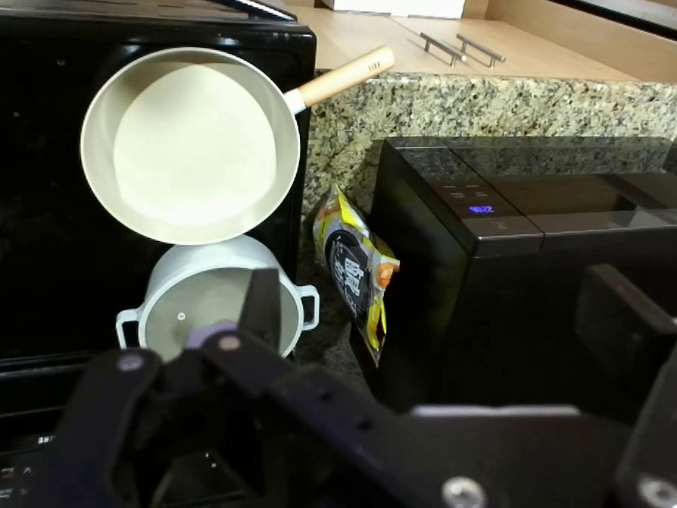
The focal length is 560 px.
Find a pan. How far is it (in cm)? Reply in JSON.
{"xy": [191, 143], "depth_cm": 83.4}
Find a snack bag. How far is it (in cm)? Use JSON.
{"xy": [354, 272], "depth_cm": 86.3}
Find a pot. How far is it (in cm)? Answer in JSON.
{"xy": [205, 296], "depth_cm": 85.4}
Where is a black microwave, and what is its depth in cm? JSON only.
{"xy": [522, 280], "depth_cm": 74.1}
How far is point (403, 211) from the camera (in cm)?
88.3
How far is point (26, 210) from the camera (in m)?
0.83
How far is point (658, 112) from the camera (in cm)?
112.4
